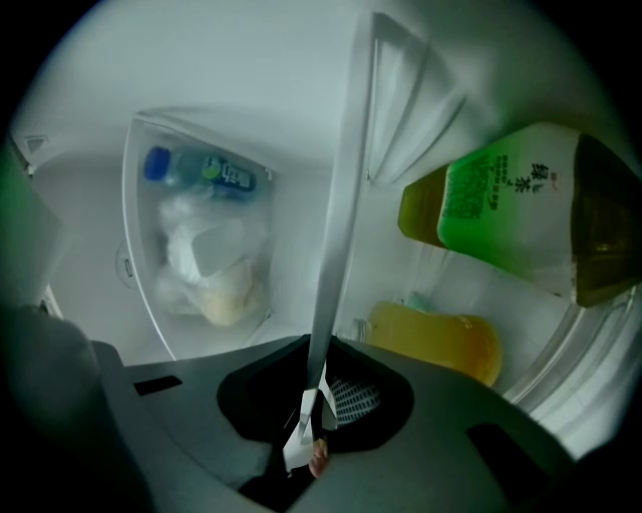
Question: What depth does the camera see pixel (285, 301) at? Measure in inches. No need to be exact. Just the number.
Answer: 16

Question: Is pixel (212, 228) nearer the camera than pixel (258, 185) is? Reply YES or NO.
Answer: YES.

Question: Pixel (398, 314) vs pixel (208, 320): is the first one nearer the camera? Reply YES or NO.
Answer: YES.

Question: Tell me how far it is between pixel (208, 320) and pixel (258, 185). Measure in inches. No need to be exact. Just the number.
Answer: 11

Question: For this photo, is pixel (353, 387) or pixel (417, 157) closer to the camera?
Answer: pixel (353, 387)

